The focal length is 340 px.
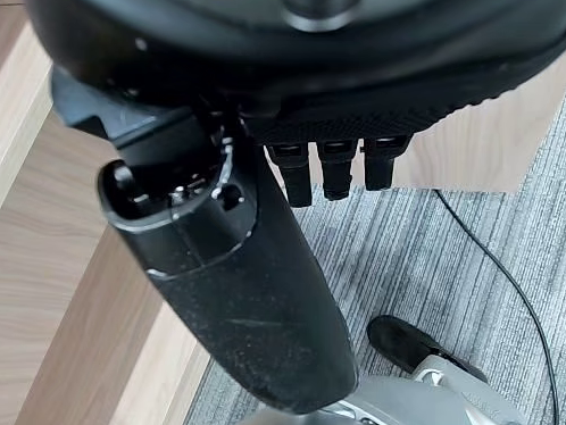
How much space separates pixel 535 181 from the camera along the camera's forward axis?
0.567m

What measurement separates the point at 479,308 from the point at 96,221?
2.420ft

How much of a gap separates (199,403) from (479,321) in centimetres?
52.6

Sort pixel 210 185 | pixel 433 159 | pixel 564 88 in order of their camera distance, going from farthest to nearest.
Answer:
pixel 433 159, pixel 564 88, pixel 210 185

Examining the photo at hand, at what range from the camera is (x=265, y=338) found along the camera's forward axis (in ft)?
0.296

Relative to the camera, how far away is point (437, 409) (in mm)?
190

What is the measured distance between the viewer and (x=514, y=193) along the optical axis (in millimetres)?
572

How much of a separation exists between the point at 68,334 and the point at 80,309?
5.4cm

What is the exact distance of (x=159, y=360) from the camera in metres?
0.636

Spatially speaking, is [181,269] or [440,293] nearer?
[181,269]

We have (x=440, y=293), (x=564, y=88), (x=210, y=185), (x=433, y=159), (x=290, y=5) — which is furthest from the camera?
(x=440, y=293)

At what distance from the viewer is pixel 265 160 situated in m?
0.077

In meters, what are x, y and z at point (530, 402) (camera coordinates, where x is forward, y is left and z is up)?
(0.476, -0.361, -0.278)

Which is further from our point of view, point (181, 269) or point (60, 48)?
point (181, 269)

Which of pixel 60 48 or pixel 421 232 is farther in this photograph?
pixel 421 232

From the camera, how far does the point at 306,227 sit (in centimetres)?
70.8

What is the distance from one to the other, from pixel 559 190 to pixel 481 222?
0.418ft

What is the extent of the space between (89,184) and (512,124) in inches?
27.79

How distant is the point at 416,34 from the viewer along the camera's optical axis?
1.88 inches

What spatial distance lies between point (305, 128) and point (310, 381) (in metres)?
0.078

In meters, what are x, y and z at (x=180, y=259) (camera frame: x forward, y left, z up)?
(0.073, 0.022, -0.010)

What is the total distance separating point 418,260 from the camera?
0.599m

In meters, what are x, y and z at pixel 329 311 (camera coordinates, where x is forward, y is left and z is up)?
(0.102, -0.014, -0.030)
